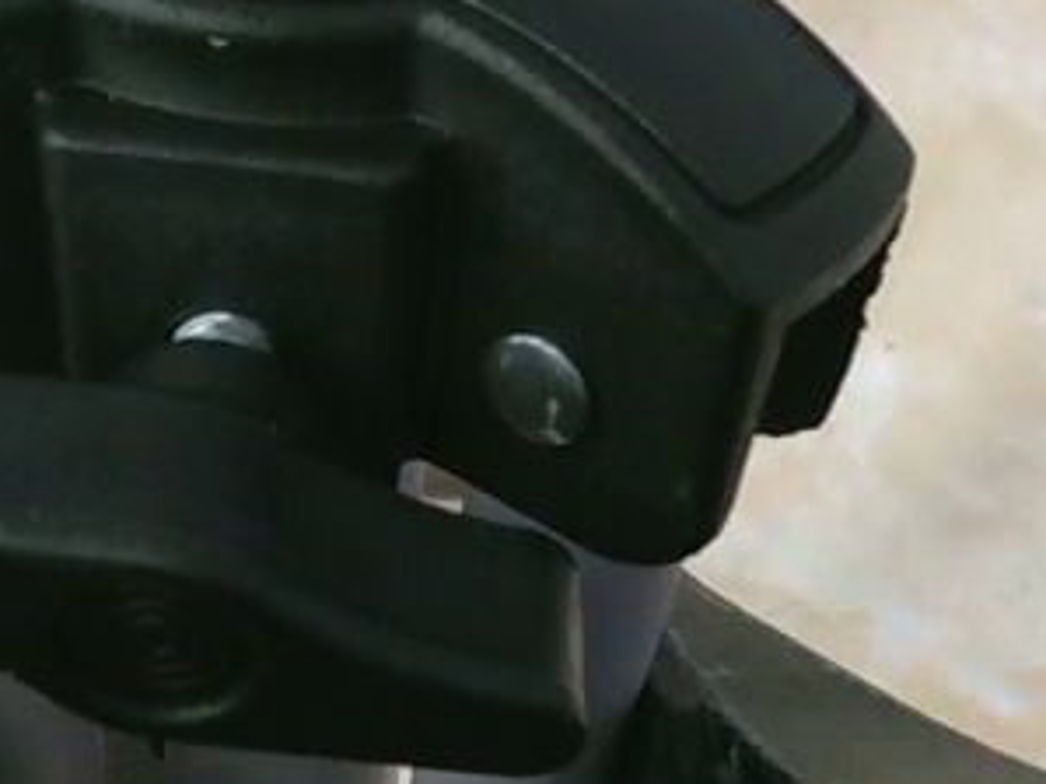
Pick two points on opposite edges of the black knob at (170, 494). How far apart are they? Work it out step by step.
True size ≈ 2.0 cm
Edge pixels: (140, 732), (190, 347)
Size in the image = sqrt((190 - 140)^2 + (732 - 347)^2) = 388 px
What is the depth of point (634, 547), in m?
0.084
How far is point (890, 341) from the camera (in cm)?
34.0
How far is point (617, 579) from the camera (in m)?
0.088
